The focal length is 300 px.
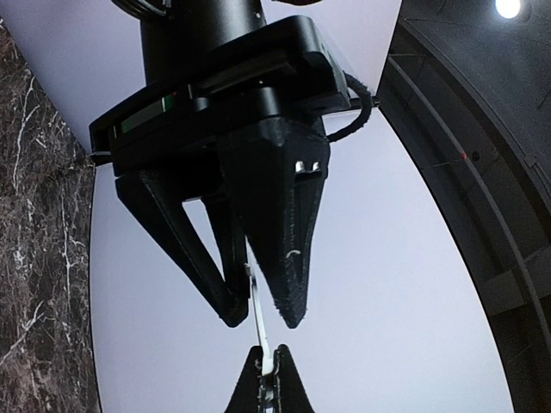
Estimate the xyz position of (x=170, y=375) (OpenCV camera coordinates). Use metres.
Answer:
(-0.208, 0.363, 0.542)

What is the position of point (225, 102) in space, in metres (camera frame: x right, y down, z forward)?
(-0.012, -0.029, 0.078)

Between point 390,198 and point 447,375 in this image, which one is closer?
point 447,375

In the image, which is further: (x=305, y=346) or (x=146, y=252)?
(x=146, y=252)

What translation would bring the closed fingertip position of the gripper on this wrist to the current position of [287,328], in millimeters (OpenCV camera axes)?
(42, 210, 509)

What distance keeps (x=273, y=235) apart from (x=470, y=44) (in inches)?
132.08

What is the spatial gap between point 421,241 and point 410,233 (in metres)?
0.04

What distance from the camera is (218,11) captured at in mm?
89

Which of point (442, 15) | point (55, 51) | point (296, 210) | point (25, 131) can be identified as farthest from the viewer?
point (442, 15)

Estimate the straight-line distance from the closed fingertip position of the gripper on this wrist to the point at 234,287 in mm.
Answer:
41

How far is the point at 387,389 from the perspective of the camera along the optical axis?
523 millimetres

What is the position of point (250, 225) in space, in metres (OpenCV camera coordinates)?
(-0.005, 0.006, 0.091)

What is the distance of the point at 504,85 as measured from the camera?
1923 millimetres

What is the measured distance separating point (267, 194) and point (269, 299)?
58.5cm

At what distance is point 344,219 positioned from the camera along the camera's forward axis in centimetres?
73.0

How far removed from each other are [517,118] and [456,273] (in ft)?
7.61

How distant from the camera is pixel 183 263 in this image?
109mm

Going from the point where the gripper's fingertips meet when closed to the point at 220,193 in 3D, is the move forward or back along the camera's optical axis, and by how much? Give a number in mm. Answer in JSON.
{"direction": "forward", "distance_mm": 43}

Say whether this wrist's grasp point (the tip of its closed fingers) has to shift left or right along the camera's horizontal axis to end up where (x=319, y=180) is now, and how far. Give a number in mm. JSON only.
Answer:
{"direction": "right", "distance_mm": 22}

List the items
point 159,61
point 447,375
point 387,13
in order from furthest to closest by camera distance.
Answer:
point 387,13 > point 447,375 > point 159,61

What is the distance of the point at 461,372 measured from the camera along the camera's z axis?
20.39 inches

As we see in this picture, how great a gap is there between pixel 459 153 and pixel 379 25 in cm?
237.9

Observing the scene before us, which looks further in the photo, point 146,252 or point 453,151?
point 453,151

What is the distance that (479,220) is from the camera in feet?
7.61

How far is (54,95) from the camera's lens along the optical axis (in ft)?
1.90

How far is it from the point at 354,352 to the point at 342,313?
0.09 meters

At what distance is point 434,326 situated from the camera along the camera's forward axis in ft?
1.92
